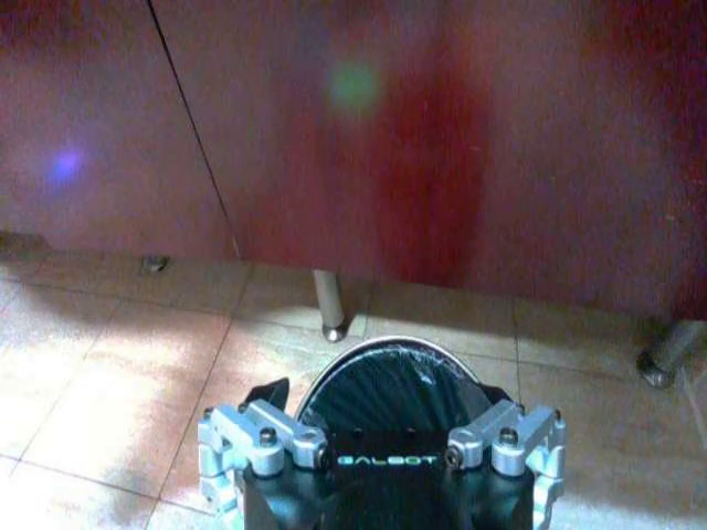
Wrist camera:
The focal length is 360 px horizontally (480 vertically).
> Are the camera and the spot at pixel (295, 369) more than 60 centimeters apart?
yes
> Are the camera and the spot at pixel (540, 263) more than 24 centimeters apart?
yes
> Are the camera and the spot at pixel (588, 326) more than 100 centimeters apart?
no
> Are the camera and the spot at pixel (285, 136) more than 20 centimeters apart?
yes
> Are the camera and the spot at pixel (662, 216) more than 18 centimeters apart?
yes
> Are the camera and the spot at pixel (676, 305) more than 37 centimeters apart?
yes
